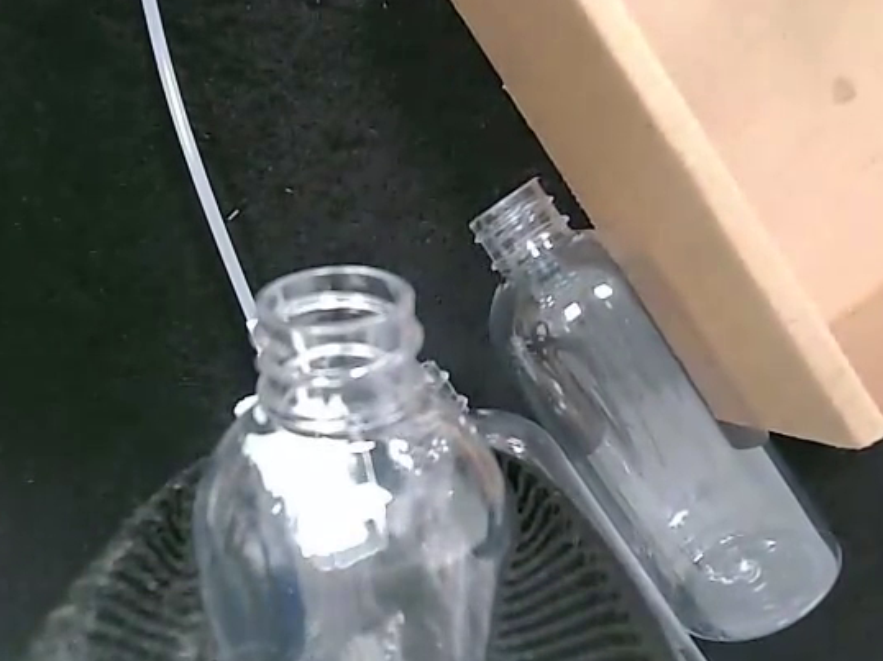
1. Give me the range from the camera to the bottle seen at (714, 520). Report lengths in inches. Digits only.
6.3
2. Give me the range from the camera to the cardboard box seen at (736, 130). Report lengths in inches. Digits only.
7.4
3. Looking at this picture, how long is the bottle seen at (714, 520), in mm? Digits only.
111
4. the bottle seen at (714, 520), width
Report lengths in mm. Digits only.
30
